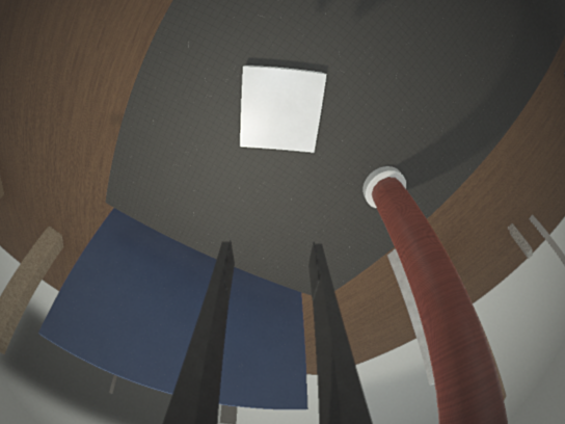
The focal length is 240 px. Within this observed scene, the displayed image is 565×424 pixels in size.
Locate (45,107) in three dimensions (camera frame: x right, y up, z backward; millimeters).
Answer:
(-1686, 718, -942)

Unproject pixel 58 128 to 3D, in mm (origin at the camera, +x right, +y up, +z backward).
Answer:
(-1591, 572, -1062)

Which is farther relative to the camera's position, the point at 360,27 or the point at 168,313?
the point at 168,313

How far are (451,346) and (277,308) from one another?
62.1 cm

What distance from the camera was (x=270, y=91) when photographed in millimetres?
310

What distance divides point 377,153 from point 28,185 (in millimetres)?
2813

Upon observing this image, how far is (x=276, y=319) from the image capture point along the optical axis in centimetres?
69.6

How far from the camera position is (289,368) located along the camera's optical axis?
59.1 cm

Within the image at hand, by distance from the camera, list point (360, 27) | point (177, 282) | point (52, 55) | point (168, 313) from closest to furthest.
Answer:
point (360, 27), point (168, 313), point (177, 282), point (52, 55)

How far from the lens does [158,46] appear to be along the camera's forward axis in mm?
271

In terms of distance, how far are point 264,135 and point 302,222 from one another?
221 mm

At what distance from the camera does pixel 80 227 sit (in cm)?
165.9

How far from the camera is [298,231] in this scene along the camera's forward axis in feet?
1.71

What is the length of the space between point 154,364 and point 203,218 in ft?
1.18

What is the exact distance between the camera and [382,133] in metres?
0.38

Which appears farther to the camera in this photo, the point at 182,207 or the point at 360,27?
the point at 182,207

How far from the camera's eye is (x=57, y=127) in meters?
1.05
